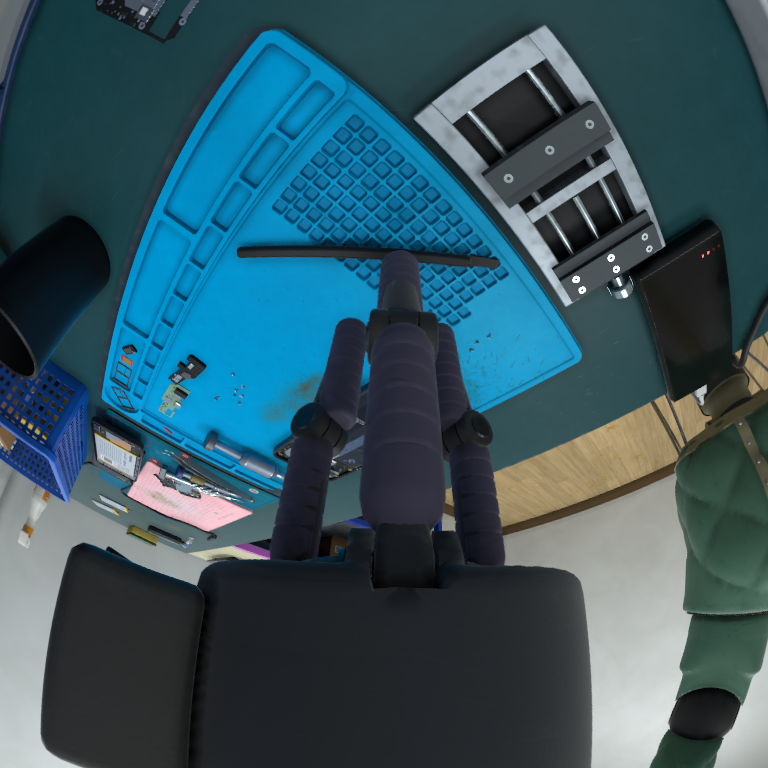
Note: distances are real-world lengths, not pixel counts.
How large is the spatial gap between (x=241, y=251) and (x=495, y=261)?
129 millimetres

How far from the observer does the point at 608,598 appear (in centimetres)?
168.8

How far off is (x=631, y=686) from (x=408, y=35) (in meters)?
2.783

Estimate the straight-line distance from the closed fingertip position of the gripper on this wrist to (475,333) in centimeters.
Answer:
8.5

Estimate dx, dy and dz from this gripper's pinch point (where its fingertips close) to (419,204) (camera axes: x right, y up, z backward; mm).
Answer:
(12, 62, -16)

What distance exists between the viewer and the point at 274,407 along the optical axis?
0.874ft

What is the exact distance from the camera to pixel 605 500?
2102 millimetres

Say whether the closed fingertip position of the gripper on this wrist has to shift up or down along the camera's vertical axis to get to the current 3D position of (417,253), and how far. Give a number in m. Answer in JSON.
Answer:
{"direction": "up", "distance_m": 0.042}

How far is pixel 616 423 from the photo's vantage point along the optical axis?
4.931ft

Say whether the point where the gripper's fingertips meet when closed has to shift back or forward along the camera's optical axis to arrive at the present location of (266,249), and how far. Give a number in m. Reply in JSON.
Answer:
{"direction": "forward", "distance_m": 0.030}

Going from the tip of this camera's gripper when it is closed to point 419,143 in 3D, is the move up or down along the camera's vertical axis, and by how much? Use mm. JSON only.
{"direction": "up", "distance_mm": 81}

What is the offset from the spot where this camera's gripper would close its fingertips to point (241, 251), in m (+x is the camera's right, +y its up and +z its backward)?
(-0.078, 0.048, -0.031)

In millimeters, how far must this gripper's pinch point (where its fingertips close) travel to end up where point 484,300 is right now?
76

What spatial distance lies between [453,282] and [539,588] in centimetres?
15.9

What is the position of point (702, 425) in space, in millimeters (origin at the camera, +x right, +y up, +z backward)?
(1955, -255, -1487)

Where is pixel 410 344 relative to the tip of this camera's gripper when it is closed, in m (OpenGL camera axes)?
(0.001, -0.012, 0.060)

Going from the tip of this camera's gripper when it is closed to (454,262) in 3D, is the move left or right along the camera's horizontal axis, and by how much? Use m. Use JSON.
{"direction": "right", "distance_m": 0.030}

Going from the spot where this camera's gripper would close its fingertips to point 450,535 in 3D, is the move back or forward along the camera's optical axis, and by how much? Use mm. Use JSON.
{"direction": "back", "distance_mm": 83}

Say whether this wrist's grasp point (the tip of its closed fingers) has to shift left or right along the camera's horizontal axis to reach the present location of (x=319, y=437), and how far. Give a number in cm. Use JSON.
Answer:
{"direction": "left", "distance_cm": 2.5}

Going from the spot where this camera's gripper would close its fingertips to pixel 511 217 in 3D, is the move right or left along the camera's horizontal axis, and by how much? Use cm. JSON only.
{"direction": "right", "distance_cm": 5.3}
